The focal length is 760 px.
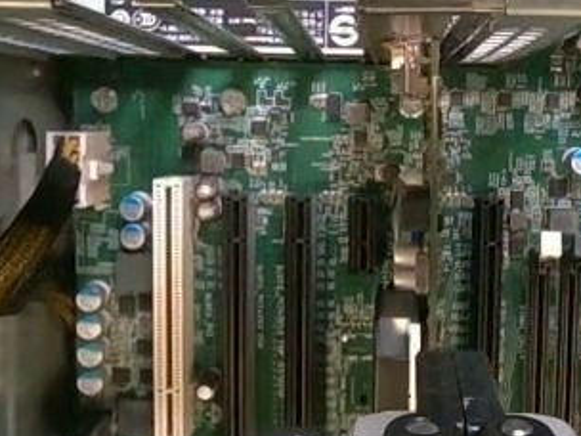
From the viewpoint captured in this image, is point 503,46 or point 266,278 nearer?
point 503,46

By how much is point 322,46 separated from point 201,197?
2.51 inches

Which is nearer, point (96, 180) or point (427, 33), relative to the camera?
point (427, 33)

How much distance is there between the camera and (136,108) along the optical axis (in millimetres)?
253

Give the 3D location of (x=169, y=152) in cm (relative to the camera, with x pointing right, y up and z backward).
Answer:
(-3.9, 2.2, -25.3)

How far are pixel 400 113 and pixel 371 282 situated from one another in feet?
0.185

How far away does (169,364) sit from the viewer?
246 mm

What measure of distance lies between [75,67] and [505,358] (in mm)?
171

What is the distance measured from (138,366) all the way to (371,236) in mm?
90

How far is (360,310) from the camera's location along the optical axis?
25.2 centimetres

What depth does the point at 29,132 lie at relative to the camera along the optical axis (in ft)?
0.804

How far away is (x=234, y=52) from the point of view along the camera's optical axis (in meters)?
0.233

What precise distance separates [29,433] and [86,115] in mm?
101

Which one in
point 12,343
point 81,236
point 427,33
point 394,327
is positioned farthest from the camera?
point 81,236

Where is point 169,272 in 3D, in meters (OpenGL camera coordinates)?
(-0.037, -0.017, -0.244)

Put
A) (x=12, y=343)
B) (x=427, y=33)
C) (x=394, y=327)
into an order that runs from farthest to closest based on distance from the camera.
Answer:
(x=12, y=343) → (x=394, y=327) → (x=427, y=33)

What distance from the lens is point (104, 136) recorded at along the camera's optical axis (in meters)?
0.250

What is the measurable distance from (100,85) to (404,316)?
13.1 cm

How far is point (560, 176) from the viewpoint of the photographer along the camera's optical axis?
0.240 m

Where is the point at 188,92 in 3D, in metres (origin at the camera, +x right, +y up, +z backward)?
(-0.033, 0.041, -0.251)

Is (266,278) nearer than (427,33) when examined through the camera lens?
No

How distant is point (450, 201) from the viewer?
0.245 meters

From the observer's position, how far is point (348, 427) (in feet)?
0.842
